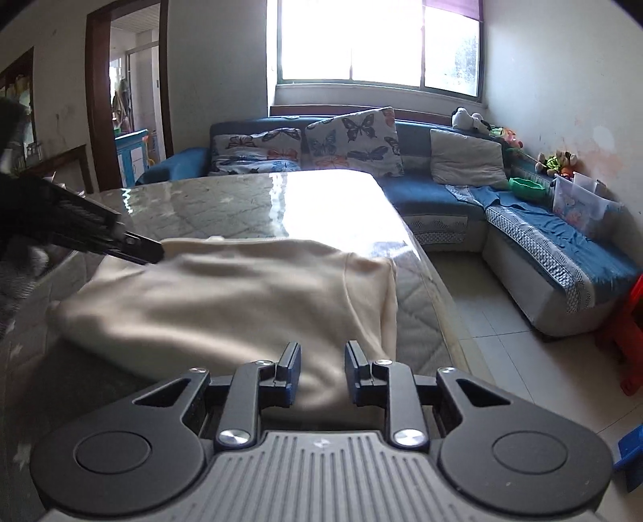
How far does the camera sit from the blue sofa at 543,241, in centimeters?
Around 106.1 centimeters.
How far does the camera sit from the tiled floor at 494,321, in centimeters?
Around 118.6 centimeters.
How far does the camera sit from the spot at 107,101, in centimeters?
Around 175.1 centimeters.
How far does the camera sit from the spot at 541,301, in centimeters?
Around 103.2 centimeters.
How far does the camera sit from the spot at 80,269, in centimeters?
Around 27.8 centimeters.
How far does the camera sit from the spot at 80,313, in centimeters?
Around 17.2 centimeters.
